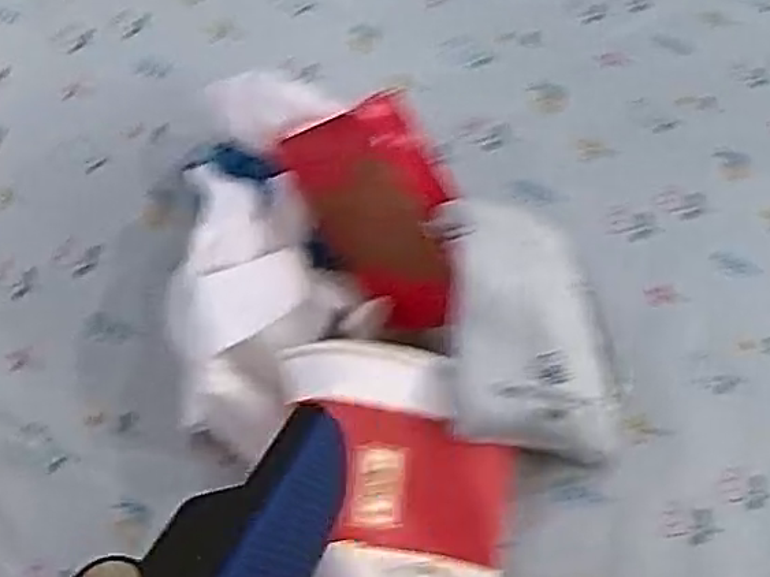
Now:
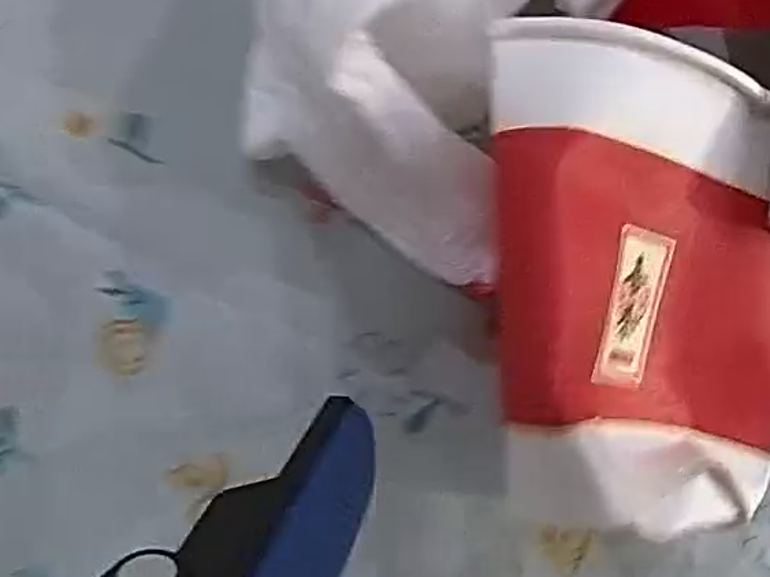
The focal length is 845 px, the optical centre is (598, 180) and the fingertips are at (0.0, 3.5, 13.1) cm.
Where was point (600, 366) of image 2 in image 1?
[357, 520]
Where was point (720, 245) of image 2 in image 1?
[436, 449]
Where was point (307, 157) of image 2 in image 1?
[213, 429]
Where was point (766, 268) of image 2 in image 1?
[472, 460]
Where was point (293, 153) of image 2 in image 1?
[208, 427]
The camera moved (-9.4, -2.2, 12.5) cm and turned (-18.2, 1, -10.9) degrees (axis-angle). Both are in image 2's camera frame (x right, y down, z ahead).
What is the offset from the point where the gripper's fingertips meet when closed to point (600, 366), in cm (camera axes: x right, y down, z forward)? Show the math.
Same point in image 1: (357, 520)
Lens distortion: too large to triangulate
Depth ≈ 14.2 cm
Right of the camera = (x − centre x) × depth ÷ focal length = (600 − 598) × 14.2 ÷ 845 = 0.0 cm
Down from the camera = (y − centre y) × depth ÷ focal length = (366 − 180) × 14.2 ÷ 845 = 3.1 cm
From the fingertips = (right, down, depth) − fingertips = (0.0, 3.1, 14.2) − (0.0, 3.5, 13.1) = (0.0, -0.4, 1.1) cm
Between the fingers? maybe
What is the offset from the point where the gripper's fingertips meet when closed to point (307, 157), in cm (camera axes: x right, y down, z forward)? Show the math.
Same point in image 1: (213, 429)
Lens distortion: too large to triangulate
Depth ≈ 15.8 cm
Right of the camera ≈ -5.7 cm
Down from the camera ≈ -0.4 cm
From the fingertips = (right, down, depth) − fingertips = (-5.7, -0.4, 15.8) − (0.0, 3.5, 13.1) = (-5.7, -3.9, 2.7) cm
Between the fingers? no
